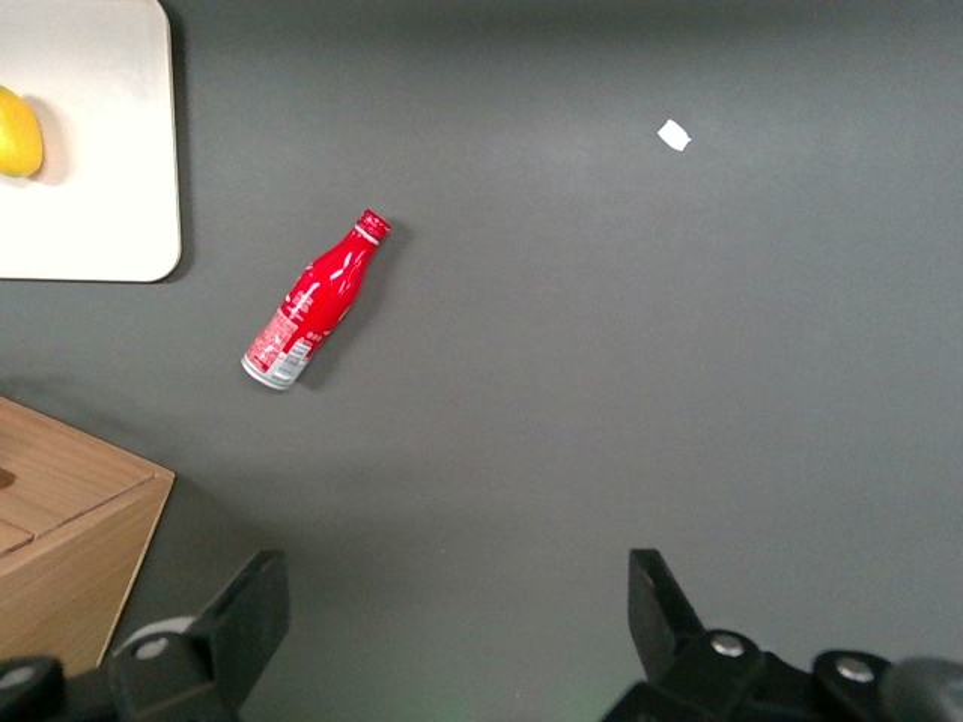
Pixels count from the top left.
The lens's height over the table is 22.3 inches.
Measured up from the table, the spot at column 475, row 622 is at 0.0 inches.
